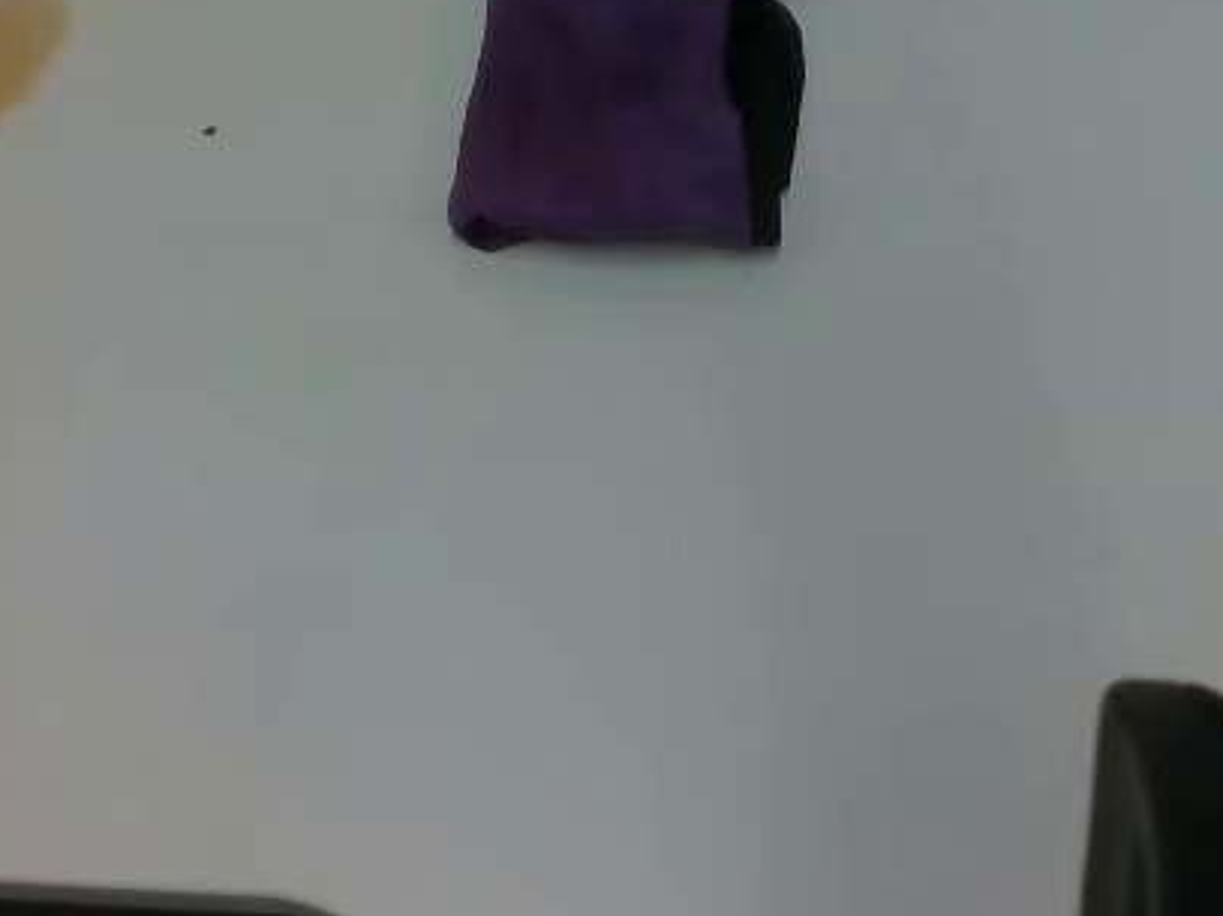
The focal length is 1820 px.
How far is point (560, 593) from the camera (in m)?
0.50
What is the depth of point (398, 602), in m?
0.50
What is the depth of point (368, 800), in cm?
47.6
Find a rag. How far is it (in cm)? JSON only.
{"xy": [617, 100], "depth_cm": 57.1}
